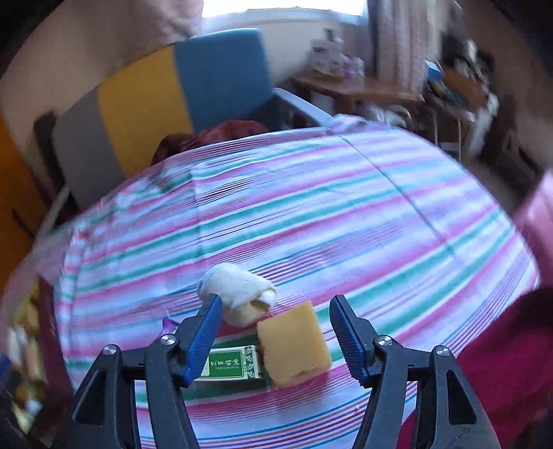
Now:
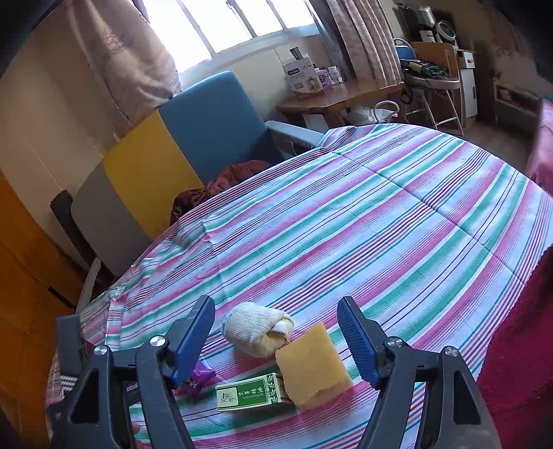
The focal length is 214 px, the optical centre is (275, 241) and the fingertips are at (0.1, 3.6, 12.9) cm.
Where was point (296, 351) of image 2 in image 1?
[280, 326]
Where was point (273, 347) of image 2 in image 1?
[253, 317]
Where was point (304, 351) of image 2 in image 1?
[289, 329]
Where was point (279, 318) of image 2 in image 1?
[266, 288]
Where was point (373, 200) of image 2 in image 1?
[372, 196]
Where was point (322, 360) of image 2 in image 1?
[307, 340]
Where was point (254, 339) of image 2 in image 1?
[236, 306]
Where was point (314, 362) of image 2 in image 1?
[299, 341]
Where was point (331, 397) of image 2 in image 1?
[307, 378]
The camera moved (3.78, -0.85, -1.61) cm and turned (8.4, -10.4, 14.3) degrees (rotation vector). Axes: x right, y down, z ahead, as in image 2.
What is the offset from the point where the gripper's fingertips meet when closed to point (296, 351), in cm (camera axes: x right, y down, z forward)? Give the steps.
Same point in image 1: (280, 326)
Lens distortion: large, but it mostly cancels out here
Without the rotation = (280, 326) rotated by (-8.4, 10.4, -14.3) degrees = (349, 359)
Parallax in x = 349 - 296 = 53 px
Pixels from centre = 349 - 275 = 74 px
Depth = (focal length * move right - pixels from centre * move ahead) / parallax = (214 * 3.78 - 74 * (-1.61)) / 53 = (808.92 - (-119.14)) / 53 = 928.06 / 53 = 17.5 cm
Right of the camera: about 1.9 cm
Down from the camera: about 9.9 cm
From the fingertips = (right, down, depth) - fingertips = (1.9, 9.9, 17.5) - (0.1, 3.6, 12.9) = (1.8, 6.3, 4.6) cm
Would closing now pinch that exact spot? no
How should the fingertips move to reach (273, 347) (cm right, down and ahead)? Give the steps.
Same point in image 1: (253, 317)
Lens distortion: small
Without the rotation = (253, 317) rotated by (-8.4, 10.4, -14.3) degrees = (316, 353)
Parallax in x = 316 - 273 = 43 px
Pixels from centre = 316 - 275 = 41 px
Depth = (focal length * move right - pixels from centre * move ahead) / parallax = (214 * 3.78 - 41 * (-1.61)) / 43 = (808.92 - (-66.01)) / 43 = 874.93 / 43 = 20.3 cm
Right of the camera: about -0.2 cm
Down from the camera: about 11.0 cm
From the fingertips = (right, down, depth) - fingertips = (-0.2, 11.0, 20.3) - (0.1, 3.6, 12.9) = (-0.3, 7.4, 7.4) cm
Would closing now pinch that exact spot? no
